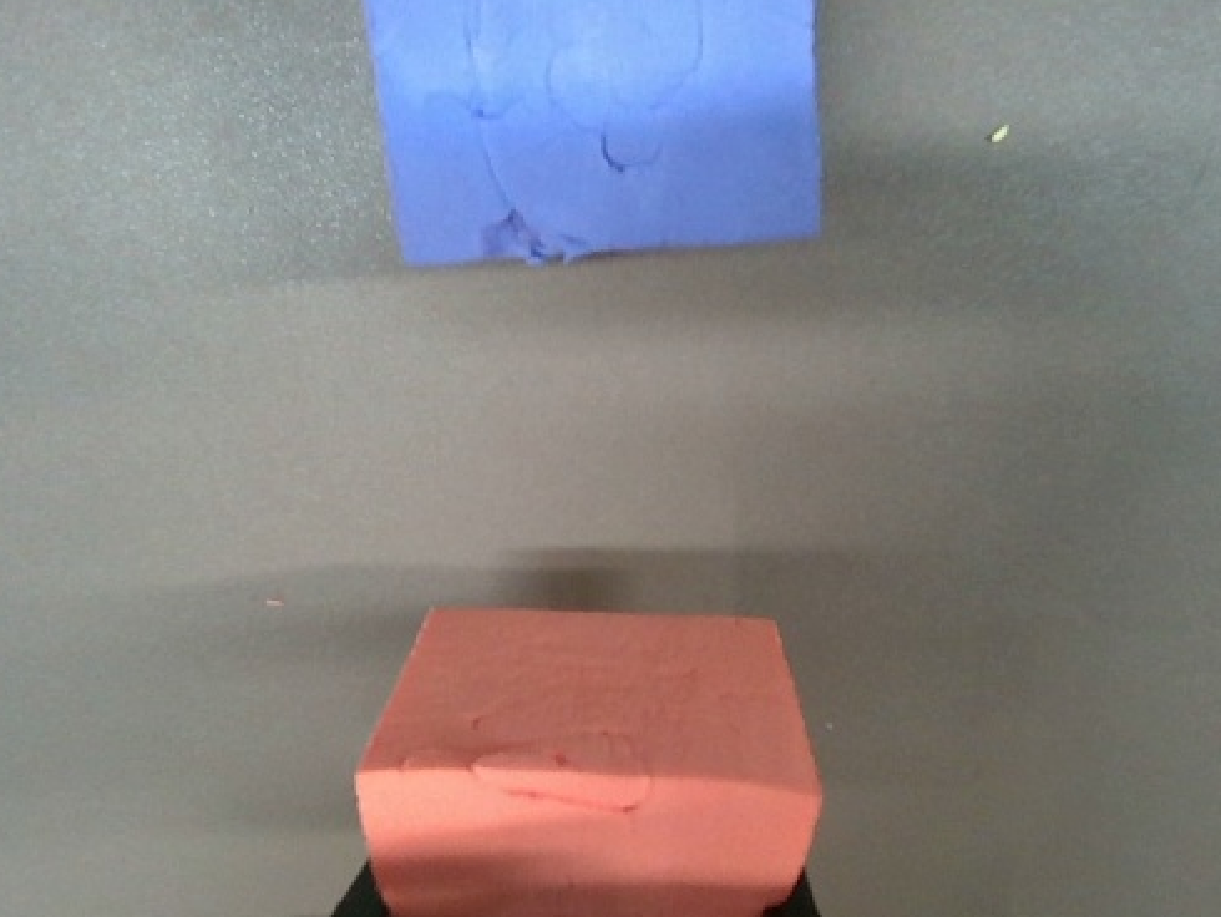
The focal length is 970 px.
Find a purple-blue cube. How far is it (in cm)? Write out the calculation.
Position in the image: (589, 90)
Edge pixels: (379, 102), (815, 91)
Span in pixels = sqrt((815 - 379)**2 + (102 - 91)**2) = 436 px
Real span ~ 6.0 cm
Depth = focal length * real span / span in pixels = 970 * 6.0 / 436 = 13.3 cm
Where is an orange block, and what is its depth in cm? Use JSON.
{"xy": [594, 773], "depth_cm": 12.2}
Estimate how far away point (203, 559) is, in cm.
21.4
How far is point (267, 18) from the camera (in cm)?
17.8
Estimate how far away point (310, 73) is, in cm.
18.1
